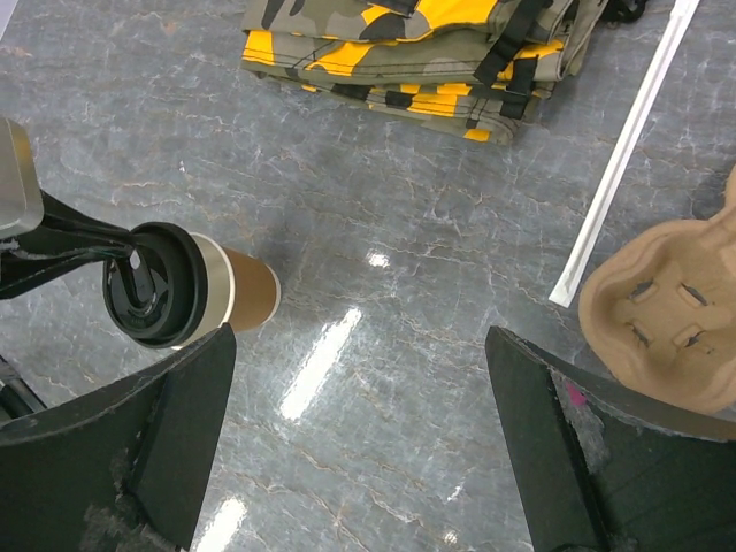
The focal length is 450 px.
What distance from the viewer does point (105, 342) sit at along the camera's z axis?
0.484 m

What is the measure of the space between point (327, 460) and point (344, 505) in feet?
0.129

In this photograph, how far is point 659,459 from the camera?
64mm

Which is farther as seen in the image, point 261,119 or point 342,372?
point 261,119

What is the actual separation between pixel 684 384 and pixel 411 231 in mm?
216

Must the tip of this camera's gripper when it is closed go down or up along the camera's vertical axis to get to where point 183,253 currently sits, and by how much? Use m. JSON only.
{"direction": "up", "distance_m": 0.036}

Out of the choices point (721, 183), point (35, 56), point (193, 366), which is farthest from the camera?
point (35, 56)

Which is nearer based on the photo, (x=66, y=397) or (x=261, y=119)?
(x=261, y=119)

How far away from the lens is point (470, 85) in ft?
1.116

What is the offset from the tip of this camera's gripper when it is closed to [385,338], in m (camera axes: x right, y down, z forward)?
(0.019, 0.031, 0.229)

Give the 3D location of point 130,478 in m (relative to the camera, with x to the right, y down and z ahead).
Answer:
(-0.044, 0.038, 0.084)

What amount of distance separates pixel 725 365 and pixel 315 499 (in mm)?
318

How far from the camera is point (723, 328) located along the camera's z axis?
0.970ft

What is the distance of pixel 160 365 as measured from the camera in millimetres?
112

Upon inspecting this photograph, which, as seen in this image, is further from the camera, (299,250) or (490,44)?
(299,250)

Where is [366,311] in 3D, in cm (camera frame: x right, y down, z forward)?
(0.0, 2.9, 38.5)

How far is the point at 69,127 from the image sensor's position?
20.76 inches

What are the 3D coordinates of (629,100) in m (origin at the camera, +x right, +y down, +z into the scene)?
(0.193, -0.129, 0.327)

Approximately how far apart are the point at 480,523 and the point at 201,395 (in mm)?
303

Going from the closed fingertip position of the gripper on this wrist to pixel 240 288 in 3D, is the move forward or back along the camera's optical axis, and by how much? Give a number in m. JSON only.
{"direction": "forward", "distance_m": 0.191}

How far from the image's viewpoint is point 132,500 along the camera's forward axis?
0.085 m

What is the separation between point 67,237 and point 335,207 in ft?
0.699

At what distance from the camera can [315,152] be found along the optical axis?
0.412 meters

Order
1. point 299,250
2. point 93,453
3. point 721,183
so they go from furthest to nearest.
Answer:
point 299,250
point 721,183
point 93,453

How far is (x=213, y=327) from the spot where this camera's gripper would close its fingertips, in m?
0.201

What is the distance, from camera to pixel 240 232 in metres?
0.434

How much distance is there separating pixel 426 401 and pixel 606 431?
0.294 meters
